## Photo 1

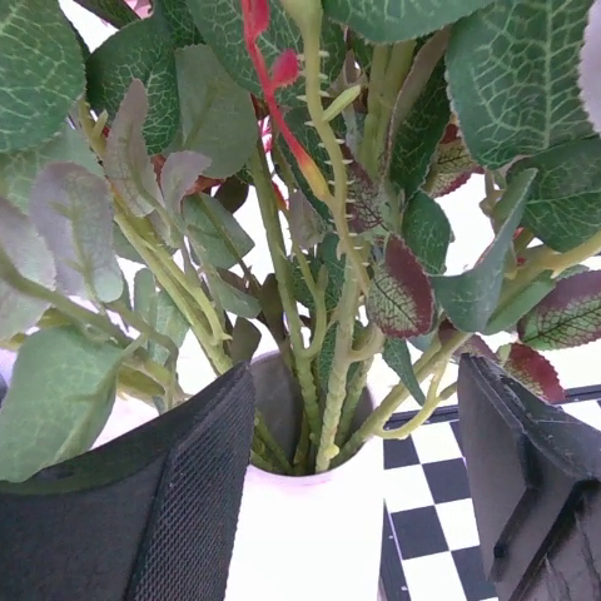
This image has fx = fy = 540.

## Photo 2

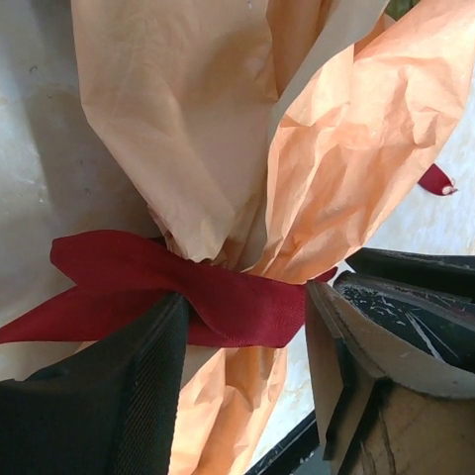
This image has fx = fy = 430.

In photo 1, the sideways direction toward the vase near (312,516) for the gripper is left.
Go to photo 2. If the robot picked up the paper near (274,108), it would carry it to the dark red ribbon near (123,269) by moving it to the left in the frame.
